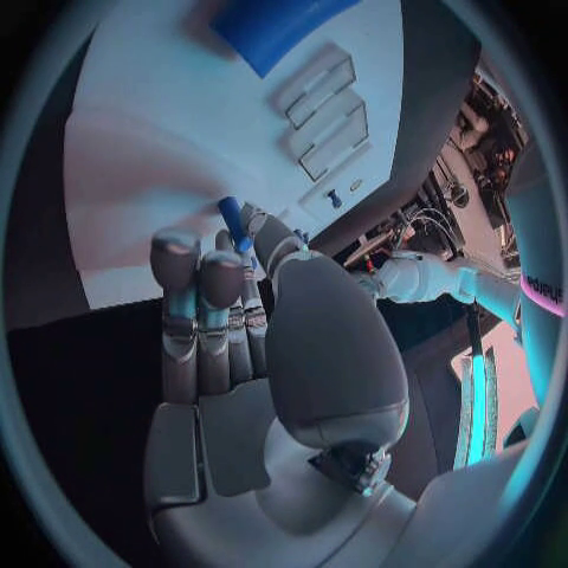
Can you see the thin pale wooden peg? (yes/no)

No.

How far is the small blue peg at (232, 221) from where the picture was taken? Write "can't see it" for anything that's not in the picture.

I'd say 12.0 cm.

Estimate the distance between the camera and the point at (156, 228).

About 10.6 cm from the camera.

How far from the camera would you say the point at (154, 148) is?

It's about 6.4 cm away.

